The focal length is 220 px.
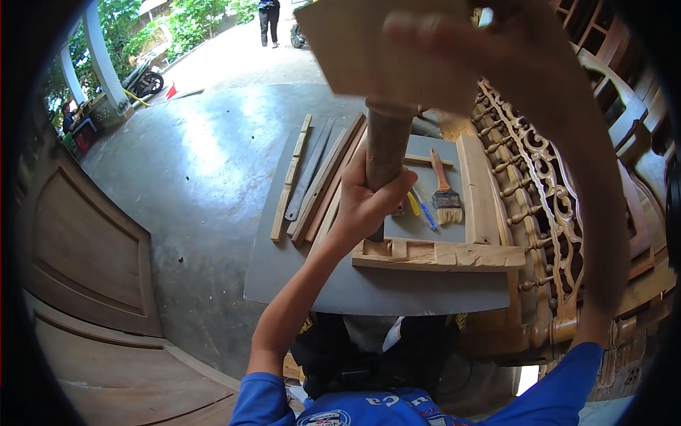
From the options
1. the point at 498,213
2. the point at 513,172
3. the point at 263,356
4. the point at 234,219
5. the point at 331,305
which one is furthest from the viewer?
the point at 234,219

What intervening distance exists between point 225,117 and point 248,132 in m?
0.401

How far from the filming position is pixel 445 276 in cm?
32.9

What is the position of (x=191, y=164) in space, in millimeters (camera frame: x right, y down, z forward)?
(-978, -329, 1059)

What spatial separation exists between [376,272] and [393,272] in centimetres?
2.8

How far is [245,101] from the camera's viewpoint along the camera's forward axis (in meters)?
1.510

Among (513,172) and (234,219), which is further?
(234,219)

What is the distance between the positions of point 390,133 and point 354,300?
0.786 feet

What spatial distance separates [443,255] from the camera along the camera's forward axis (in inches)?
12.04

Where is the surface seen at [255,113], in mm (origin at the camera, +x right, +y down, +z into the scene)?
(-682, -749, 1334)

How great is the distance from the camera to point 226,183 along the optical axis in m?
1.007

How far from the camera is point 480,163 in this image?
40.8 cm

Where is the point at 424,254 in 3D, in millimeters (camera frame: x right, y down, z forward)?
(112, 55, 314)

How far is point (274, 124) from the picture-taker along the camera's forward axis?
1248 millimetres

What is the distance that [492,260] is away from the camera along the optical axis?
0.300 metres

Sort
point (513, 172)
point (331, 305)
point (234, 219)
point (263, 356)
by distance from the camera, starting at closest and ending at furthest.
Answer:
1. point (263, 356)
2. point (331, 305)
3. point (513, 172)
4. point (234, 219)

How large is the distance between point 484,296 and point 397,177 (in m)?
0.285

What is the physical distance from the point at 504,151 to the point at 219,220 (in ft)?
4.292

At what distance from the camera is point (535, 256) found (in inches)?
19.87

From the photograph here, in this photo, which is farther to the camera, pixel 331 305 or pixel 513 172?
pixel 513 172

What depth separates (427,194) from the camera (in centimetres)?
40.2

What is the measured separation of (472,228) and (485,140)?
0.681 meters
